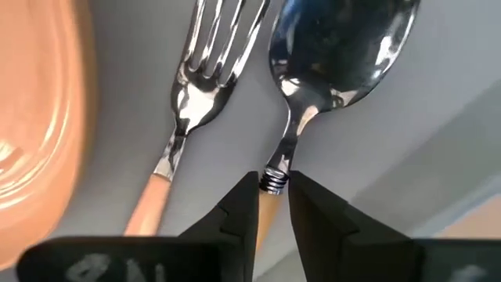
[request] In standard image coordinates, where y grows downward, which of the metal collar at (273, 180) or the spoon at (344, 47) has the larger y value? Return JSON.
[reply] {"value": "the metal collar"}
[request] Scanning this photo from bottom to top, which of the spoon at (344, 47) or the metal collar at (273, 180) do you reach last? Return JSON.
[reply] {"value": "the spoon"}
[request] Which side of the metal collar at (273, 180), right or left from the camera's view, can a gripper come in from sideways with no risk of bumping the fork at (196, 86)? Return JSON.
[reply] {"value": "right"}
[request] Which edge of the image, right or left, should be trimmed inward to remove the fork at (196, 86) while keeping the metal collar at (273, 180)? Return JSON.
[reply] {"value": "left"}
